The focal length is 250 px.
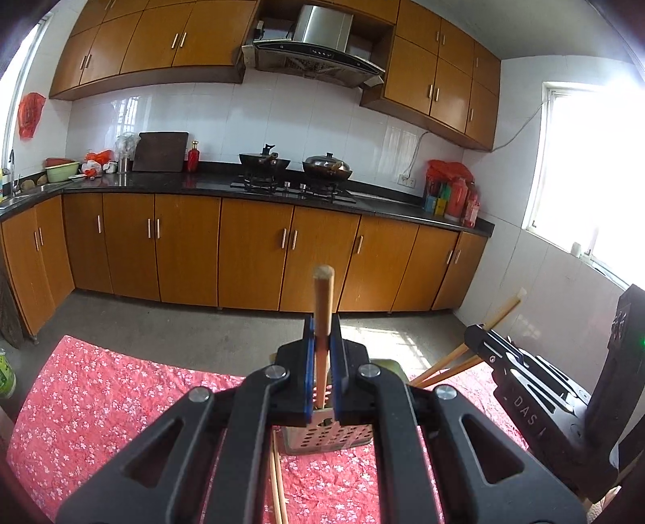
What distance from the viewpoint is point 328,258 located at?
1.411 metres

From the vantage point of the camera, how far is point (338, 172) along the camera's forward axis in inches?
54.61

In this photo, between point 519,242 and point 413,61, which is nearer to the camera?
point 413,61

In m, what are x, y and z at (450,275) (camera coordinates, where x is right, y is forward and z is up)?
(0.981, 1.699, -0.094)

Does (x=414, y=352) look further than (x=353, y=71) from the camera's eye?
Yes

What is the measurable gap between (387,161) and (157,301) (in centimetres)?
196.4

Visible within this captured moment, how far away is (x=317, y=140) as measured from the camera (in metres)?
1.628

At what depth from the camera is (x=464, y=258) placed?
1660mm

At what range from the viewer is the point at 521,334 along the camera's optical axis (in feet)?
4.215

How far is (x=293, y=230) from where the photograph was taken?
1.288m

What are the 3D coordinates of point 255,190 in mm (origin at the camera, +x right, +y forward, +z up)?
(-346, 1226, 382)

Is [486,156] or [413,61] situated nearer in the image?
[413,61]

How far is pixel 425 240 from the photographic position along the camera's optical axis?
4.943ft

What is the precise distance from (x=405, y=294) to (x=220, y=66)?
74.83 inches

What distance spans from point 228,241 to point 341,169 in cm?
75.6

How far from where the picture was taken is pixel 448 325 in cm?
178.4

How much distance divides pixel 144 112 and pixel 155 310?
1425mm
